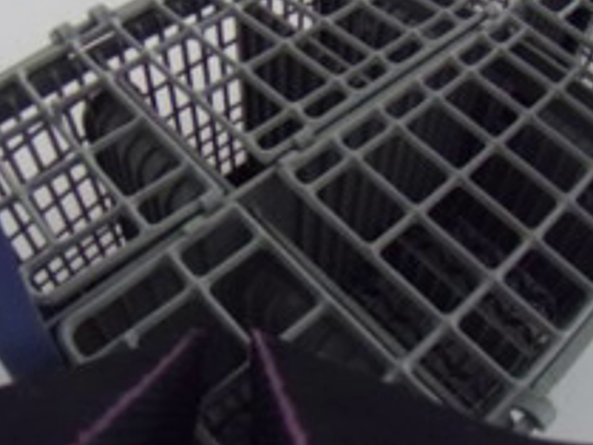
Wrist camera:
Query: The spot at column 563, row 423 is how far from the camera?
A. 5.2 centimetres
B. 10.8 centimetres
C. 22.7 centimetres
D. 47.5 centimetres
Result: C. 22.7 centimetres
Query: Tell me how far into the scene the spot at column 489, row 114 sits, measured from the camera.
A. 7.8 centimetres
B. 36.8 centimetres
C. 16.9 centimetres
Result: C. 16.9 centimetres
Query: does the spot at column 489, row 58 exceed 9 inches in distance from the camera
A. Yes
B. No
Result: B. No
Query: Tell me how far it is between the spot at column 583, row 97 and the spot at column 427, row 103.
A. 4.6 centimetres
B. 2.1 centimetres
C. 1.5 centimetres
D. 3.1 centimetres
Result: A. 4.6 centimetres
